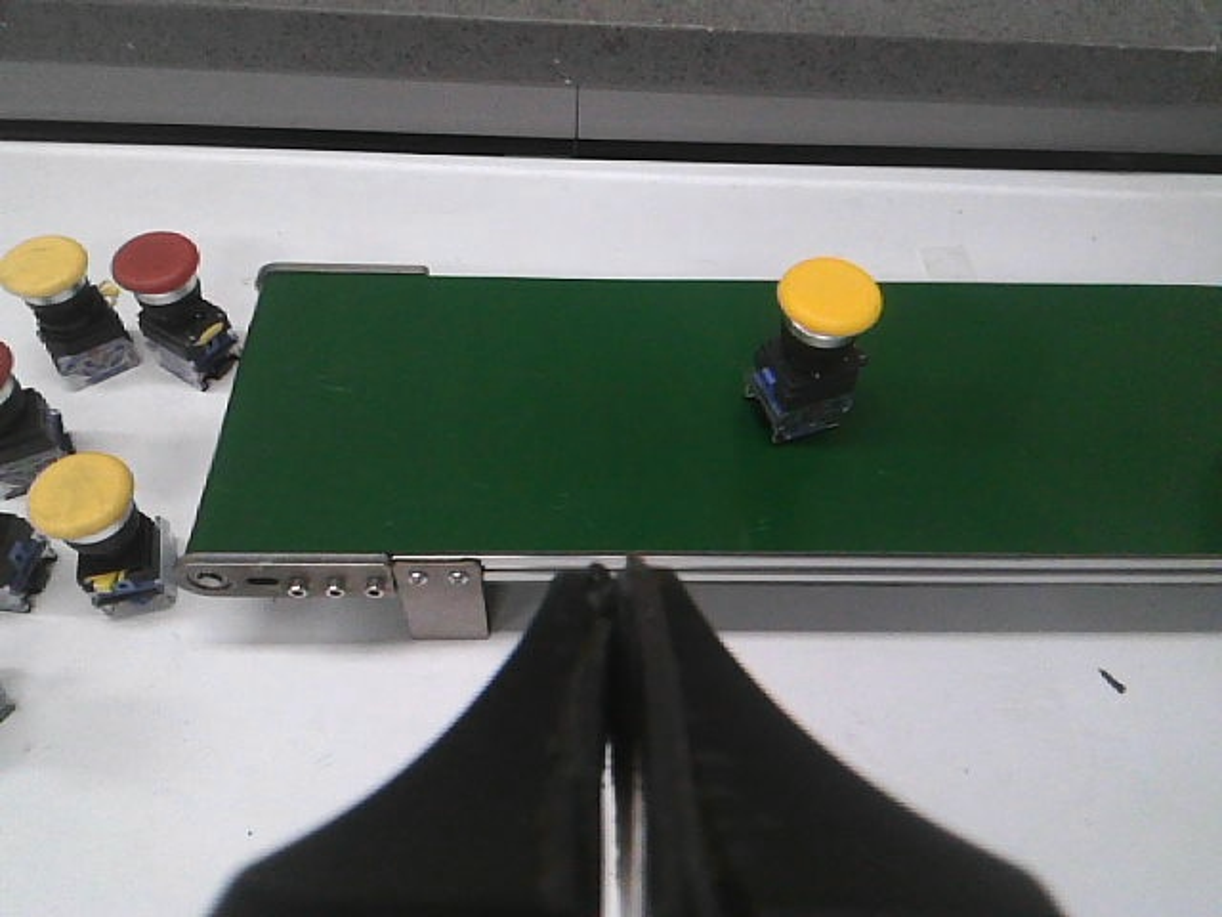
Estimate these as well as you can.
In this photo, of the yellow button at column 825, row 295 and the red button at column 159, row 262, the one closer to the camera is the yellow button.
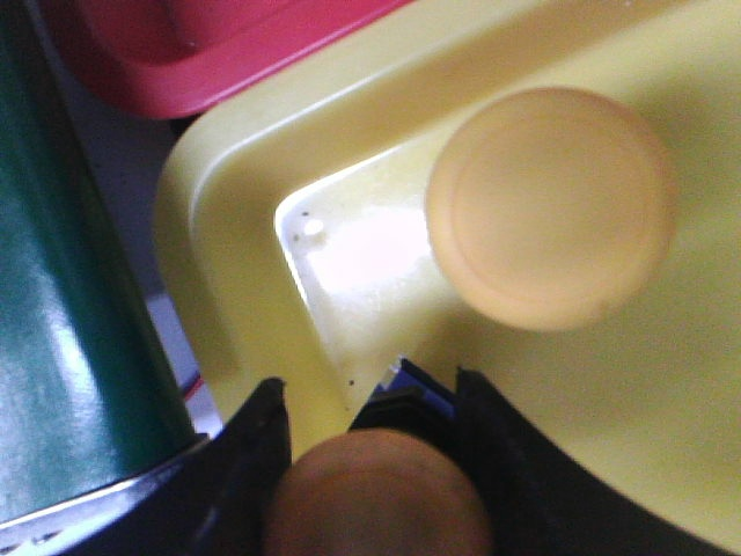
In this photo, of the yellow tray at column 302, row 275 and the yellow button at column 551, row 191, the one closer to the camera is the yellow button.
